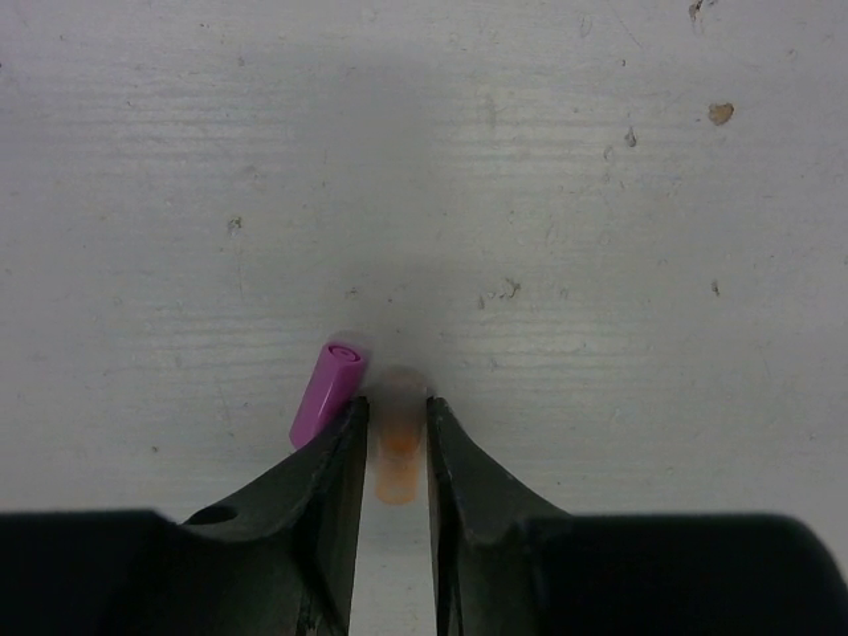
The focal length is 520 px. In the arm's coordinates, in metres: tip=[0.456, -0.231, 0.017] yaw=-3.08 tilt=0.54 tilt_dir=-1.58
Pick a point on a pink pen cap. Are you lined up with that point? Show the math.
Pink pen cap: at (342, 361)
Spot straight below the gripper: (403, 403)
Error right in the image: about -0.017 m
Error up in the image: about 0.015 m
Image right, in the arm's axes = (cos(yaw), sin(yaw)) = (cos(-3.08), sin(-3.08)) = (-0.998, -0.062)
Image up, in the arm's axes = (-sin(yaw), cos(yaw)) = (0.062, -0.998)
Move = error right * image right + error up * image up = -0.017 * (-0.998, -0.062) + 0.015 * (0.062, -0.998) = (0.018, -0.014) m
Goal = tip + move = (0.456, -0.231) + (0.018, -0.014) = (0.474, -0.245) m
Distance to move = sqrt(0.018^2 + (-0.014)^2) = 0.023 m
Lined up (within 0.02 m)? 0.023 >= 0.02, so no
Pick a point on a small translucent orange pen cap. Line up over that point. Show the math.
Small translucent orange pen cap: at (399, 396)
Spot straight below the gripper: (403, 403)
Error right in the image: about -0.002 m
Error up in the image: about 0.002 m
Image right, in the arm's axes = (cos(yaw), sin(yaw)) = (cos(-3.08), sin(-3.08)) = (-0.998, -0.062)
Image up, in the arm's axes = (-sin(yaw), cos(yaw)) = (0.062, -0.998)
Move = error right * image right + error up * image up = -0.002 * (-0.998, -0.062) + 0.002 * (0.062, -0.998) = (0.002, -0.002) m
Goal = tip + move = (0.456, -0.231) + (0.002, -0.002) = (0.458, -0.233) m
Distance to move = sqrt(0.002^2 + (-0.002)^2) = 0.003 m
Lined up before the move (within 0.02 m)? 0.003 < 0.02, so yes
